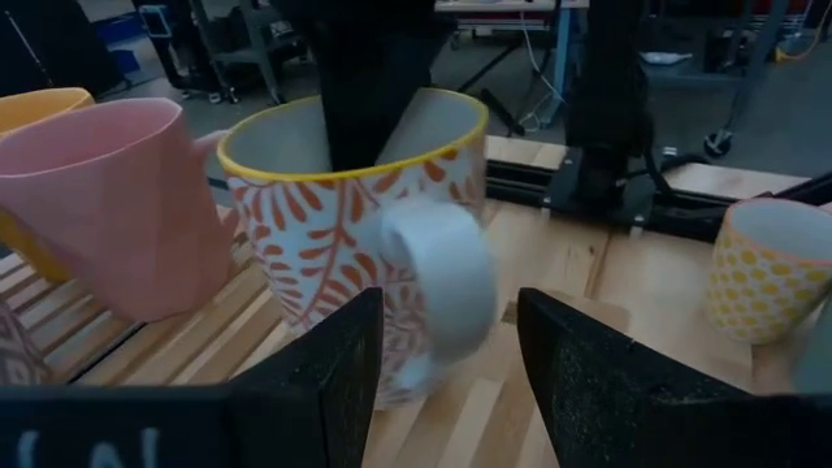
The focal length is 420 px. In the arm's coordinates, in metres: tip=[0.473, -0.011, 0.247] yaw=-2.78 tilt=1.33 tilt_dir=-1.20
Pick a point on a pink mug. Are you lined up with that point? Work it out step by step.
Pink mug: pixel (112, 202)
Spot straight below the gripper: (457, 310)
Error right in the image ≈ -0.144 m
Error up in the image ≈ 0.078 m
Image right, in the arm's axes = (cos(yaw), sin(yaw)) = (cos(-2.78), sin(-2.78)) = (-0.935, -0.354)
Image up, in the arm's axes = (-sin(yaw), cos(yaw)) = (0.354, -0.935)
Move = error right × image right + error up × image up = -0.144 × (-0.935, -0.354) + 0.078 × (0.354, -0.935) = (0.162, -0.022) m
New position = tip + move = (0.473, -0.011) + (0.162, -0.022) = (0.635, -0.033) m
Distance to move = √(0.162² + (-0.022)²) = 0.163 m
Lined up (within 0.02 m)? 0.163 ≥ 0.02, so no
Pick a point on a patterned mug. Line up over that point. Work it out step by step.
Patterned mug: pixel (358, 234)
Spot straight below the gripper: (457, 310)
Error right in the image ≈ -0.025 m
Error up in the image ≈ 0.010 m
Image right, in the arm's axes = (cos(yaw), sin(yaw)) = (cos(-2.78), sin(-2.78)) = (-0.935, -0.354)
Image up, in the arm's axes = (-sin(yaw), cos(yaw)) = (0.354, -0.935)
Move = error right × image right + error up × image up = -0.025 × (-0.935, -0.354) + 0.010 × (0.354, -0.935) = (0.027, -0.001) m
New position = tip + move = (0.473, -0.011) + (0.027, -0.001) = (0.500, -0.012) m
Distance to move = √(0.027² + (-0.001)²) = 0.027 m
Lined up before moving (within 0.02 m)? 0.027 ≥ 0.02, so no
